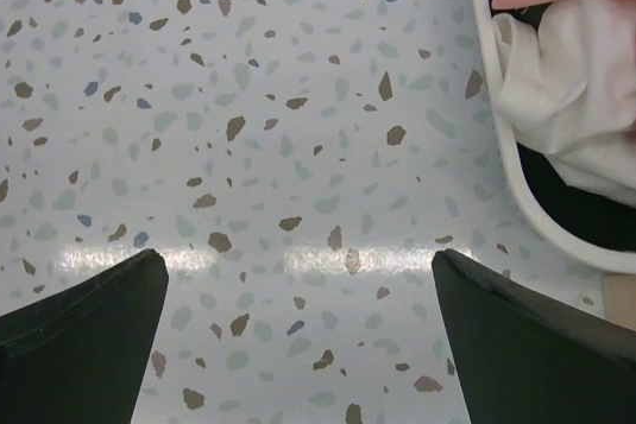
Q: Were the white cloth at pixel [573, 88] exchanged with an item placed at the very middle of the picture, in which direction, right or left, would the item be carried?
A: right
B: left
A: A
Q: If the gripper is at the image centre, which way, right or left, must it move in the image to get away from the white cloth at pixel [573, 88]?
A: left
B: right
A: A
